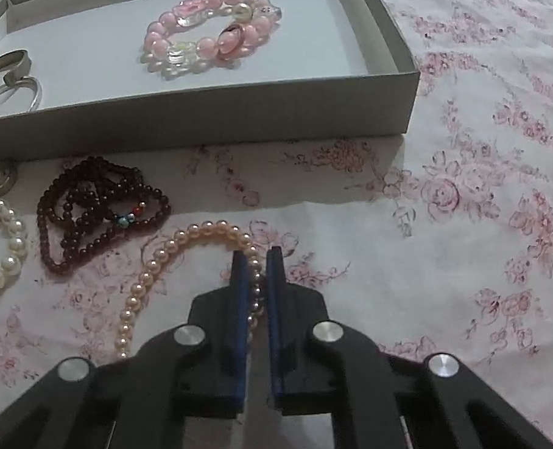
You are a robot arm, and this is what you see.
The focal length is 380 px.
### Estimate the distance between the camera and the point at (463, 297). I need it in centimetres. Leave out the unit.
12.3

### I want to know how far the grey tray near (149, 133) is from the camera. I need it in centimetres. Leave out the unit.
15.4

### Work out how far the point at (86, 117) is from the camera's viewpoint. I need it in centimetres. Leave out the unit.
14.3

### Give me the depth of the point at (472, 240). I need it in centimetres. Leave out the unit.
13.4

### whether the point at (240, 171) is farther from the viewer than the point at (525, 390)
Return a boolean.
true

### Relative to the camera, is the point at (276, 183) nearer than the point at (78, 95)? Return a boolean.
true

